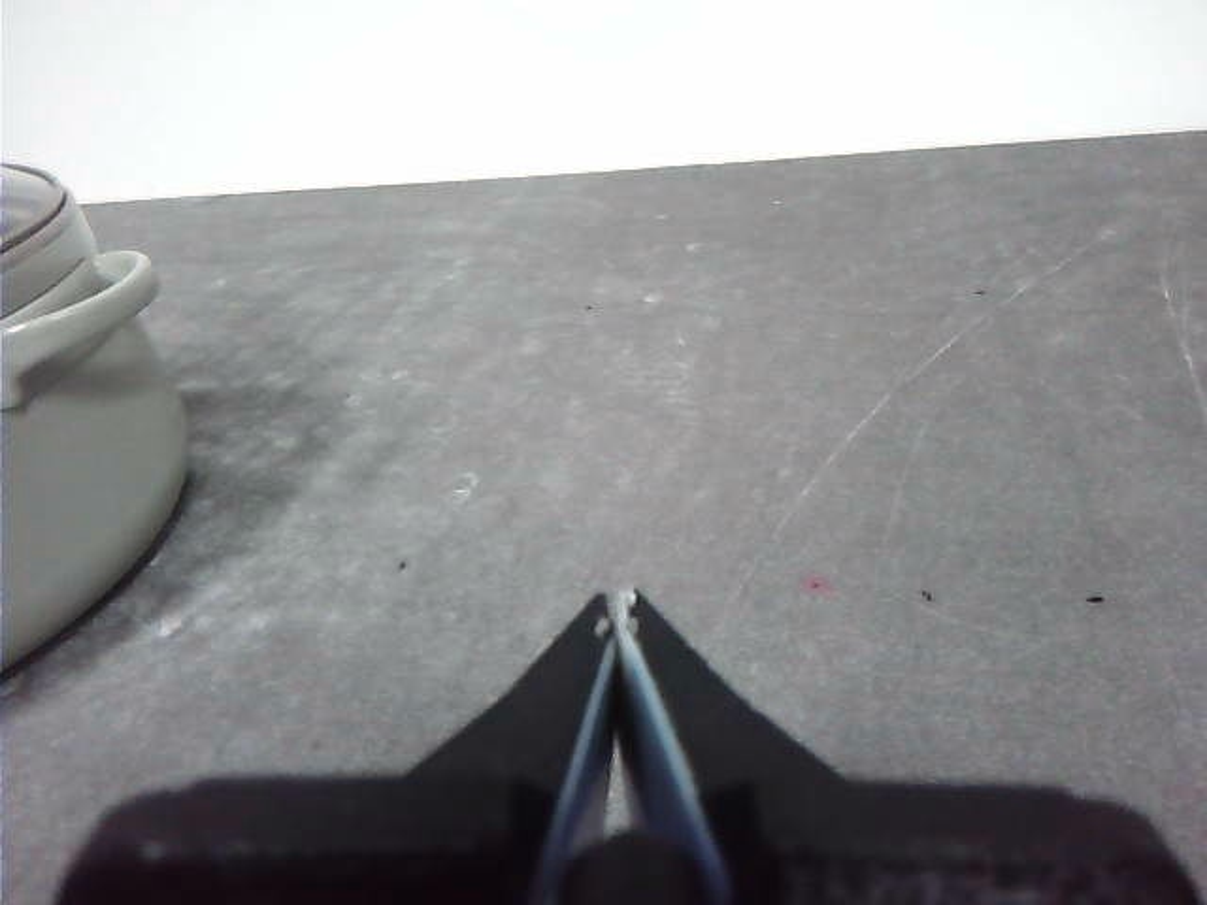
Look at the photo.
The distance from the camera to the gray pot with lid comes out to 29.9 cm.
